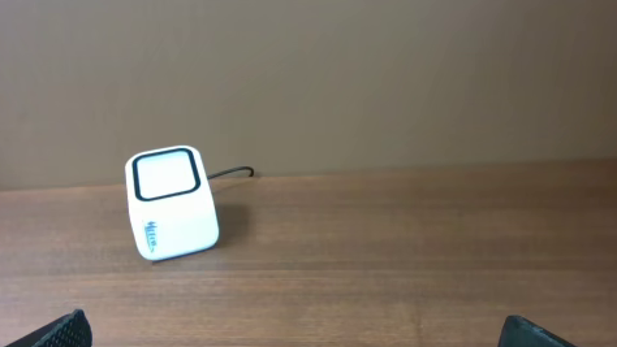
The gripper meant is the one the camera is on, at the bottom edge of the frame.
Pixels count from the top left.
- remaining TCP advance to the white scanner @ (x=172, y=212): 321 millimeters.
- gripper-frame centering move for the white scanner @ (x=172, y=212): Left 131 millimeters and down 145 millimeters.
